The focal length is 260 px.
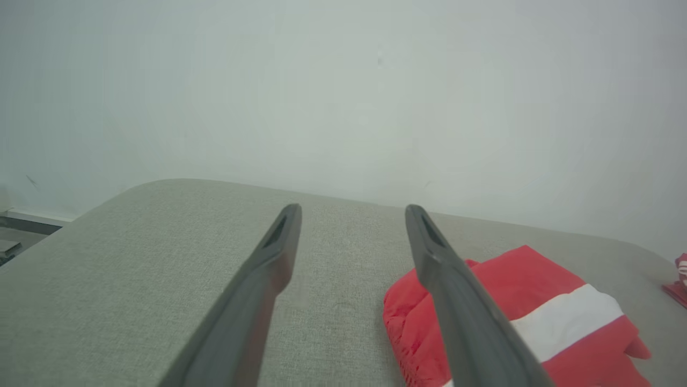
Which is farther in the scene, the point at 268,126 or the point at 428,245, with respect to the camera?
the point at 268,126

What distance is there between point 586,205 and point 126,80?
1.19 metres

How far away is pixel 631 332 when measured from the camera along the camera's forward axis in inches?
8.24

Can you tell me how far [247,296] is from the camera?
67mm

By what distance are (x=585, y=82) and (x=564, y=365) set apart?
671 millimetres

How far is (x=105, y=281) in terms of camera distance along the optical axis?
0.798ft

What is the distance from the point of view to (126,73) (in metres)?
0.55

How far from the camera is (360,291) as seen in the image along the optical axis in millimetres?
274

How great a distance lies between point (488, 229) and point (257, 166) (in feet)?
1.73

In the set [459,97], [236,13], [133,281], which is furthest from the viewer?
[459,97]

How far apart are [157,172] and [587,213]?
3.811 feet

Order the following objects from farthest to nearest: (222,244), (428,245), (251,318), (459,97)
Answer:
1. (459,97)
2. (222,244)
3. (428,245)
4. (251,318)

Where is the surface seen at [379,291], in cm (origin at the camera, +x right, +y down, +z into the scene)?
(3.7, 9.2, 27.8)

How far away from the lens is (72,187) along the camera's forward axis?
0.66 m

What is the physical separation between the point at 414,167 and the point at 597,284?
41.0 centimetres

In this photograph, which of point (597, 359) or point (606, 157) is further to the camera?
point (606, 157)

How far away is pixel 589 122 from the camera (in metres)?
0.60

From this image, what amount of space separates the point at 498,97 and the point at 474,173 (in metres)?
0.18

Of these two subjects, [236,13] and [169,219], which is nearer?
[169,219]

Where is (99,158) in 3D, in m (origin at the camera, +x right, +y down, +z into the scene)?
(-0.617, -0.117, 0.622)

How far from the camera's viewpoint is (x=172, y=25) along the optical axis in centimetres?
51.1

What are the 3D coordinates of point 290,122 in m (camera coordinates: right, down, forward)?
(-0.129, -0.192, 0.605)

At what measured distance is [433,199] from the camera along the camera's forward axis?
0.69 meters
